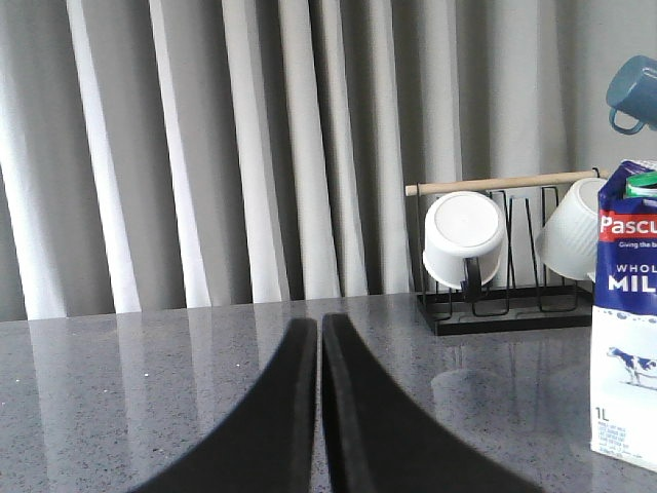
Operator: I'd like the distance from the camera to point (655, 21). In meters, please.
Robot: 0.723
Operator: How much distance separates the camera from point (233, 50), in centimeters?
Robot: 74.7
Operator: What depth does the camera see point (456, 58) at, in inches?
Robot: 29.2
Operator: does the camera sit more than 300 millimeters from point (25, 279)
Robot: yes
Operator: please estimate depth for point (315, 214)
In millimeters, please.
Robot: 784
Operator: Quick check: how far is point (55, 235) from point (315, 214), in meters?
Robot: 0.413
